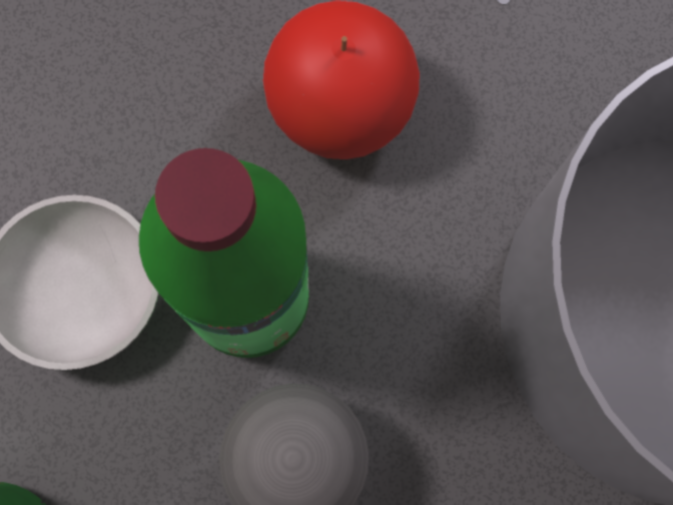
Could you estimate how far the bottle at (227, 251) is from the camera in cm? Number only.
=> 29.1
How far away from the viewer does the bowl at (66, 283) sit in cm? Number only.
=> 44.6
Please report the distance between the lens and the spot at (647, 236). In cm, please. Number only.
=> 45.8
